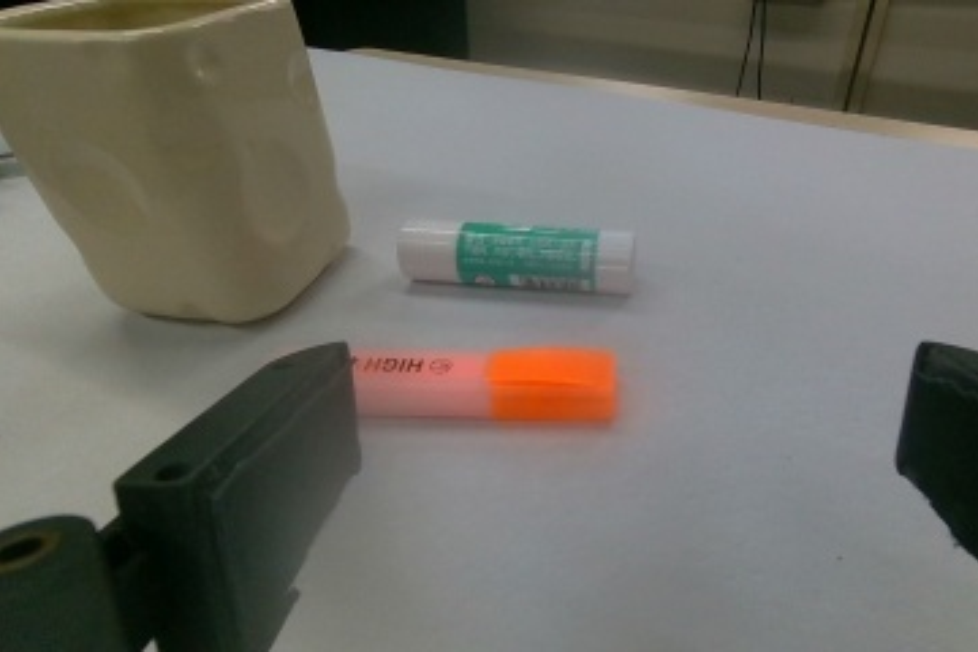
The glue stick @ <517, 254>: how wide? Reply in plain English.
I'd put it at 2.4 cm.
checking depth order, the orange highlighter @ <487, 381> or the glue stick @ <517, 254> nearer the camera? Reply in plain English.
The orange highlighter is nearer the lens.
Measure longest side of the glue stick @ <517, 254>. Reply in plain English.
9.7 cm end to end.
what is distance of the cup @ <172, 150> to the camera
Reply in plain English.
I'd estimate 18.1 cm.
